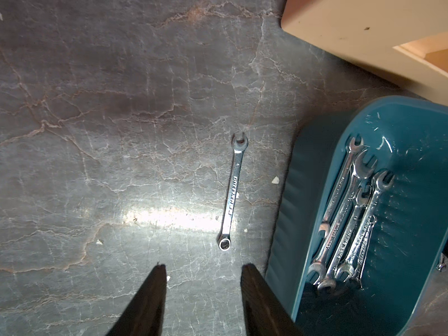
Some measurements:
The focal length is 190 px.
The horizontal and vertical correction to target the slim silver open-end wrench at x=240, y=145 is 37 mm to the right and 20 mm up.
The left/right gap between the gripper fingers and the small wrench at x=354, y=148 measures 175 mm to the right.
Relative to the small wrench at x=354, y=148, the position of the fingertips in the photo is lower.
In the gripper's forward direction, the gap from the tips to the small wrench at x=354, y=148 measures 142 mm.
